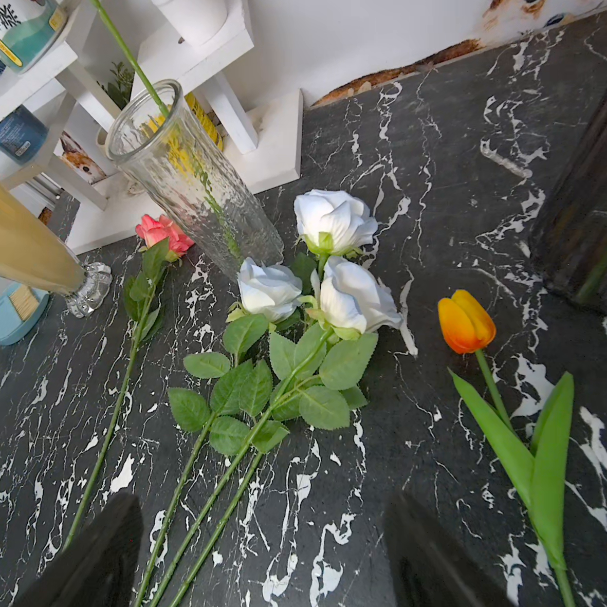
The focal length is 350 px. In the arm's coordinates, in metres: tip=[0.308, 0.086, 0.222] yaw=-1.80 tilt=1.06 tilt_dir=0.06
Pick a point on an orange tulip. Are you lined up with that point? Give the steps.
Orange tulip: at (466, 319)
Going straight down, the gripper lands at: (394, 522)
Offset right in the picture ≈ 0.079 m
Offset up in the picture ≈ 0.121 m
Picture right, in the arm's axes = (cos(yaw), sin(yaw)) = (cos(-1.80), sin(-1.80)) = (-0.227, -0.974)
Picture up, in the arm's axes = (-sin(yaw), cos(yaw)) = (0.974, -0.227)
Move = offset right × picture right + offset up × picture up = 0.079 × (-0.227, -0.974) + 0.121 × (0.974, -0.227) = (0.100, -0.104) m
Target = tip + move = (0.308, 0.086) + (0.100, -0.104) = (0.408, -0.018) m
Length of the move = √(0.100² + (-0.104)²) = 0.144 m
Lined up (within 0.02 m)? 0.144 ≥ 0.02, so no
